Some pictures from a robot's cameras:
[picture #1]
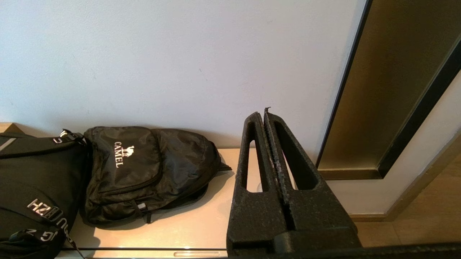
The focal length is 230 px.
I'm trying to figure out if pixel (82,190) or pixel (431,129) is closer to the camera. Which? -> pixel (82,190)
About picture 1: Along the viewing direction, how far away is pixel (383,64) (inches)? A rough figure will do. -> 25
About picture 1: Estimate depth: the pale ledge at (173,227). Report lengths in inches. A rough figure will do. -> 27
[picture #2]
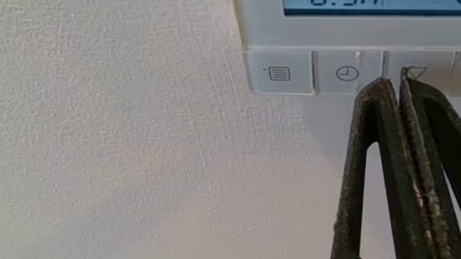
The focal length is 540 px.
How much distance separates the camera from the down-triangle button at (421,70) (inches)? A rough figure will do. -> 5
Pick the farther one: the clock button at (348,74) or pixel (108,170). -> pixel (108,170)
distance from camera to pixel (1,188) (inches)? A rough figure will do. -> 9
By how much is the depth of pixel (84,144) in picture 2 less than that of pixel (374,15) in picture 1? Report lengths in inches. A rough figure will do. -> 13
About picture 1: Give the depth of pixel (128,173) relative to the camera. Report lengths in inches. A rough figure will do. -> 27
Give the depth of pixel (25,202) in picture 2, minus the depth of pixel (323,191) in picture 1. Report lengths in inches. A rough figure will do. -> 6
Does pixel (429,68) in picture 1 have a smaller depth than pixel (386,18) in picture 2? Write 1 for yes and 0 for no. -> 0
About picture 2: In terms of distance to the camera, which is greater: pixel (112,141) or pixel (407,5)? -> pixel (112,141)
